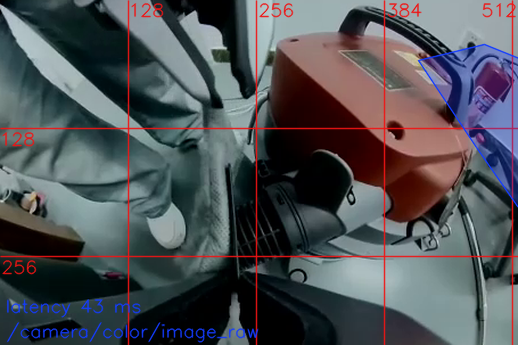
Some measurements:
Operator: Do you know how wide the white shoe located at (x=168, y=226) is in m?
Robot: Approximately 0.113 m
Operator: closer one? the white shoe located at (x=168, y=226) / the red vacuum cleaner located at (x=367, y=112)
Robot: The red vacuum cleaner
